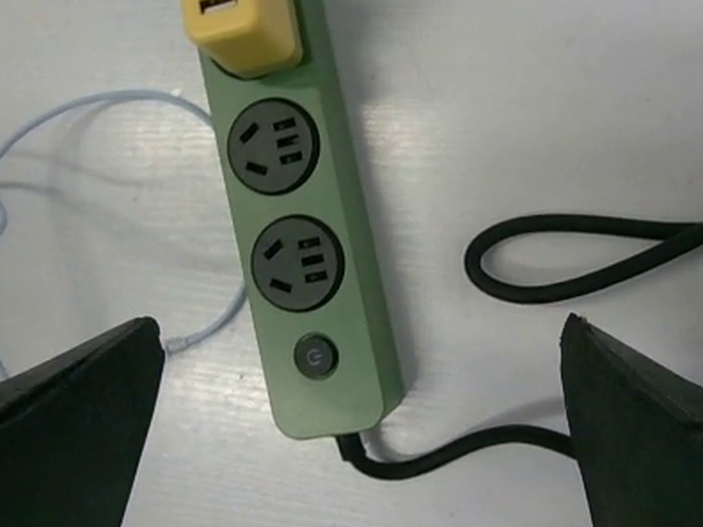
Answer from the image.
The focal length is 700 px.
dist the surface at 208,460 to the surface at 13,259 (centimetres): 13.3
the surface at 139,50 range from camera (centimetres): 30.9
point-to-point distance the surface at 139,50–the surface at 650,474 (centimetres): 28.1
